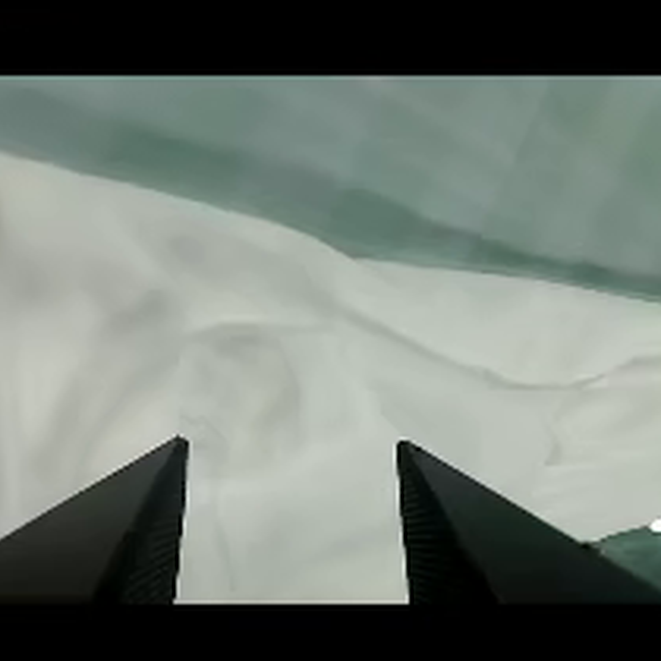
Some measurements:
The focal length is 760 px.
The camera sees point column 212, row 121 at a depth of 20.4 centimeters.
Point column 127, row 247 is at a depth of 20.4 centimeters.
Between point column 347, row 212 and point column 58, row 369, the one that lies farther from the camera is point column 347, row 212.
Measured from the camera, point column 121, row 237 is 20.2 centimeters away.
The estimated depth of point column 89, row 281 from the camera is 20.2 centimeters.
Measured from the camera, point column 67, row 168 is 18.6 centimeters away.
